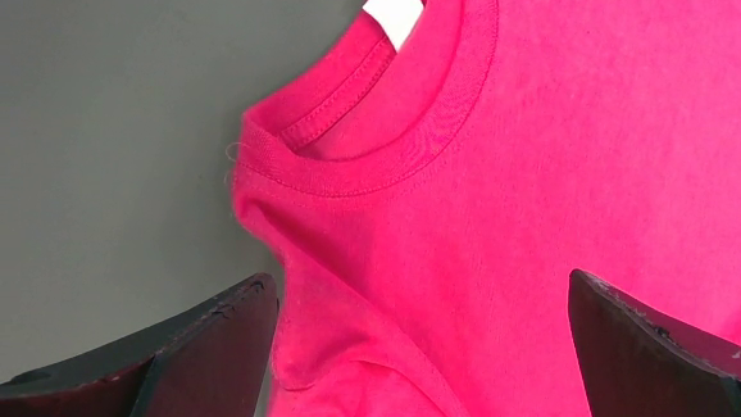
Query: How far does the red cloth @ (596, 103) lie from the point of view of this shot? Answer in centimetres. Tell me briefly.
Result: About 27.7cm from the camera.
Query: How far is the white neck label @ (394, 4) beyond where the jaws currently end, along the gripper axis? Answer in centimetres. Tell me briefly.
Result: Looks like 15.2cm.
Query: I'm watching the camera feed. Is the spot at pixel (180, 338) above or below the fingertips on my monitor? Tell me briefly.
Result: The spot at pixel (180, 338) appears below the fingertips in the picture.
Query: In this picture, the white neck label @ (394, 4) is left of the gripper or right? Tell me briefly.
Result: My answer: left.
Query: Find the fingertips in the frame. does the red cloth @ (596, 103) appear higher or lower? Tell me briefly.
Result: In the frame, the red cloth @ (596, 103) appears higher than the fingertips.
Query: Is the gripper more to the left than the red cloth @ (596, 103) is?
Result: yes
